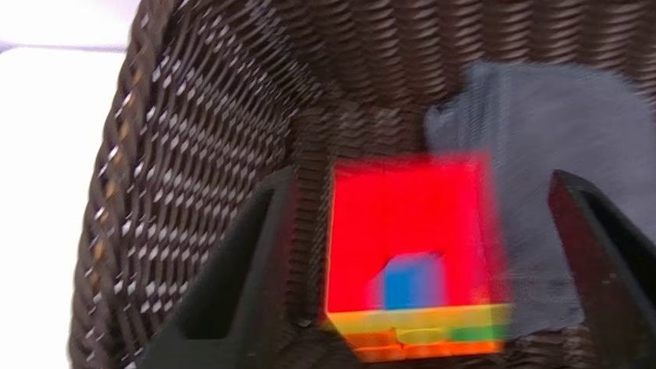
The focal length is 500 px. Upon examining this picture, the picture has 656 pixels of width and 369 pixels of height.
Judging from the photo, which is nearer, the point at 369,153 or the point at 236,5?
the point at 236,5

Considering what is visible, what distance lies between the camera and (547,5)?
0.638ft

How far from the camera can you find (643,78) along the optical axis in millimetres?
220

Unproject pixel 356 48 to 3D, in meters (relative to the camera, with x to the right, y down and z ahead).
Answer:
(0.015, -0.068, 0.254)

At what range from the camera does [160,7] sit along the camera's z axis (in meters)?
0.225

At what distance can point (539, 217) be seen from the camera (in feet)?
0.664

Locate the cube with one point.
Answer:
(409,229)

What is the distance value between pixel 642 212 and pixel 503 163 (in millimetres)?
61

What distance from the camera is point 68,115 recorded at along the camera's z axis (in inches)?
14.59

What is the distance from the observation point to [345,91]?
11.44 inches

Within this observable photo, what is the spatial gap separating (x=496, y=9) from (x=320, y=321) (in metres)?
0.176

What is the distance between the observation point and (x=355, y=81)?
27.9 centimetres

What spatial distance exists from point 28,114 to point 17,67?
0.043 m

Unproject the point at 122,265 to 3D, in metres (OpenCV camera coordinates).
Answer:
(-0.080, 0.032, 0.205)

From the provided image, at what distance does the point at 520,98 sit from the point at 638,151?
0.057 m

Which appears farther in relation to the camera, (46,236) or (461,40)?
(46,236)

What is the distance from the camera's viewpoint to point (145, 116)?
8.52 inches

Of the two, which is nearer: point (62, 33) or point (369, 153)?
point (369, 153)

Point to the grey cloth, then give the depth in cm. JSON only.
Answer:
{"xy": [565, 144], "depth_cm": 21.0}
